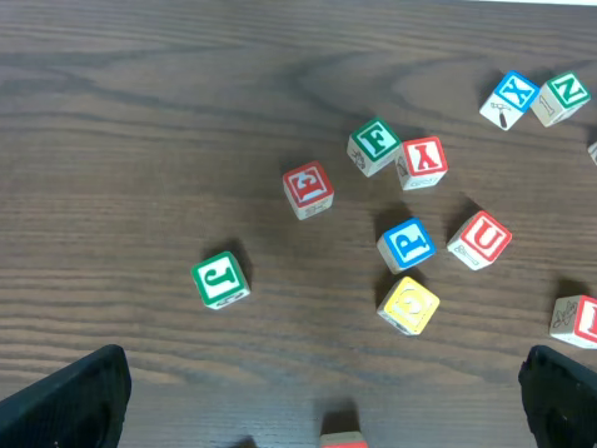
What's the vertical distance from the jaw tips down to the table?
8.4 inches.
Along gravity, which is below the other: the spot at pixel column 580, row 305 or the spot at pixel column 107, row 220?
The spot at pixel column 107, row 220.
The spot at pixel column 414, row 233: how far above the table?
1.2 inches.
